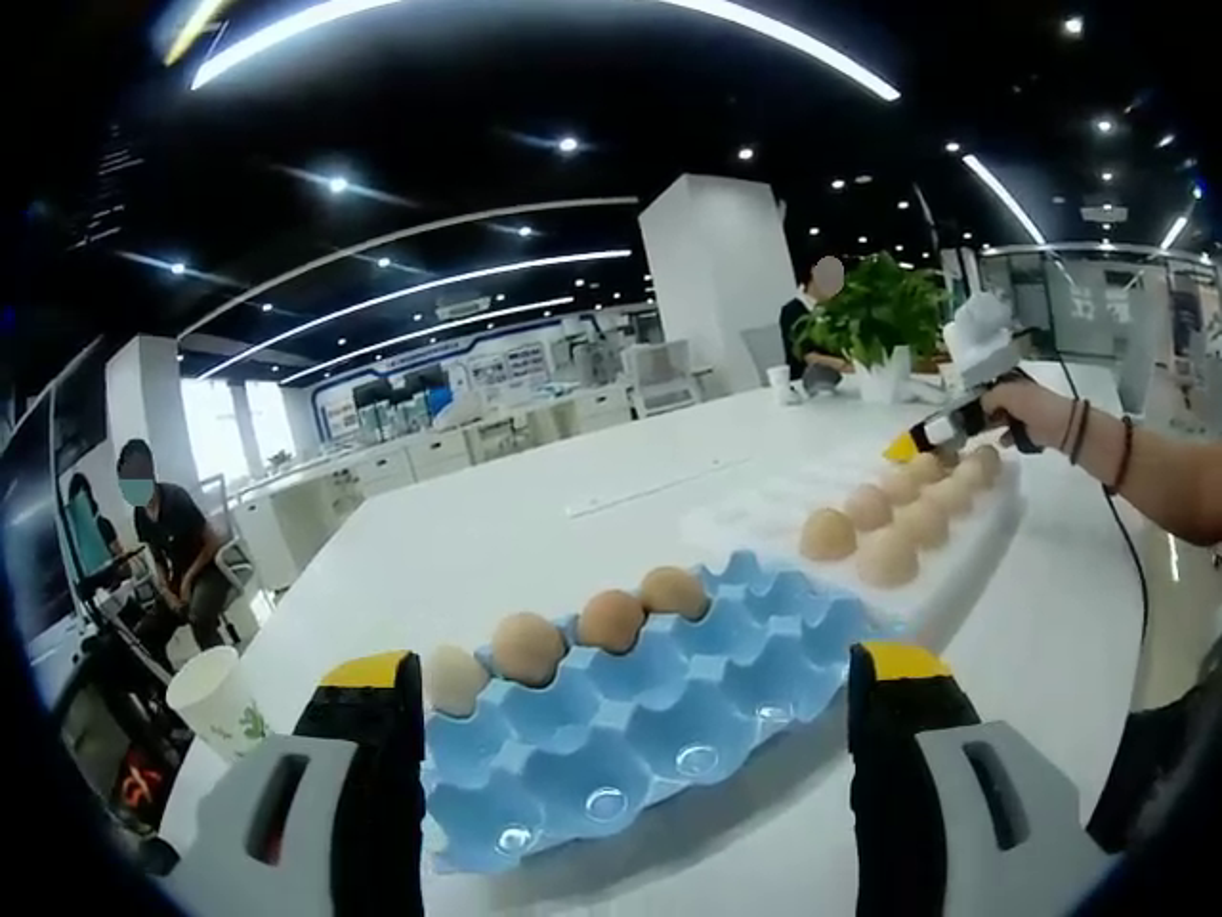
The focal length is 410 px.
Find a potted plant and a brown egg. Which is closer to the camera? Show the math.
Potted plant: at (881, 323), depth: about 68.2 cm
Brown egg: at (613, 616), depth: about 21.4 cm
Depths: 21.4 < 68.2
Closer: brown egg
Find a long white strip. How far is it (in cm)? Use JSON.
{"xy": [562, 300], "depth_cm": 586.6}
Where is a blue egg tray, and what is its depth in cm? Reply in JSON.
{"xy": [562, 763], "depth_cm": 13.7}
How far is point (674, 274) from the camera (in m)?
3.720
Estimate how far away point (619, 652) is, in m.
0.205
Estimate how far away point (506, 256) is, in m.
4.776
